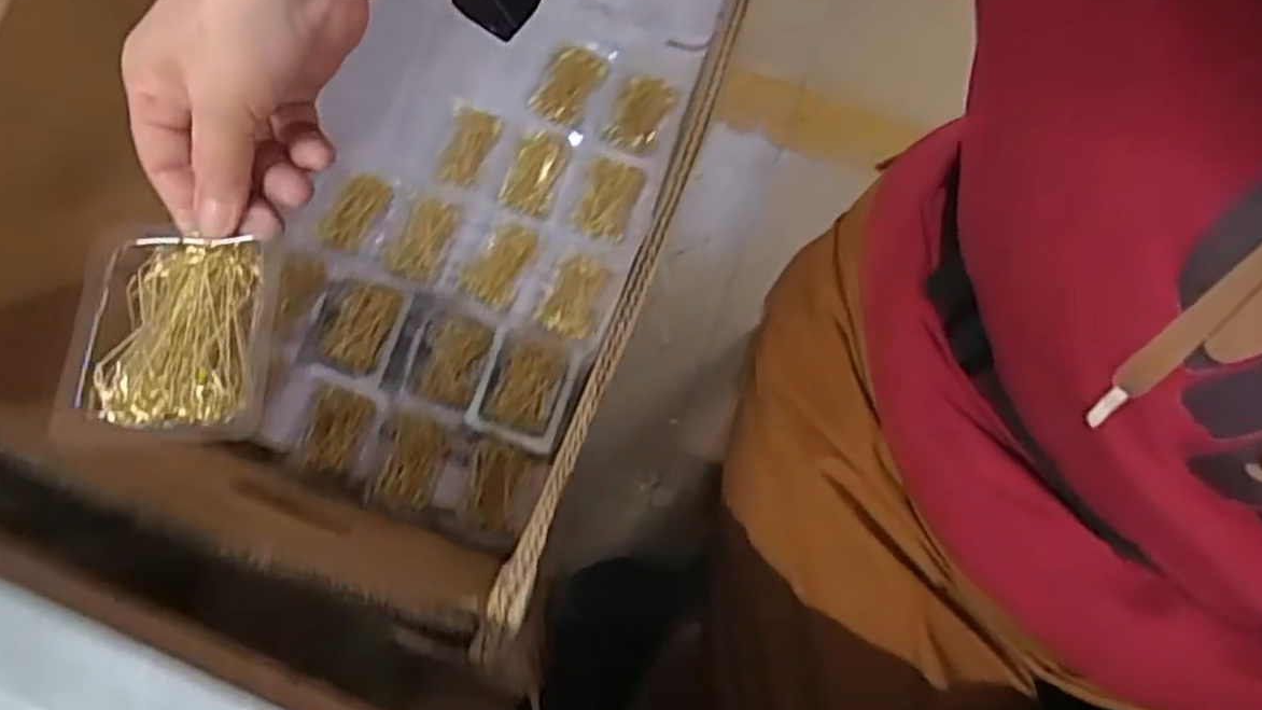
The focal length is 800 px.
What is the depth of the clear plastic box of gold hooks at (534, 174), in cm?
70.3
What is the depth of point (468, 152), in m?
0.709
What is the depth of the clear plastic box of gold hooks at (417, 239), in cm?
69.4
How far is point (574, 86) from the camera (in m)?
0.713
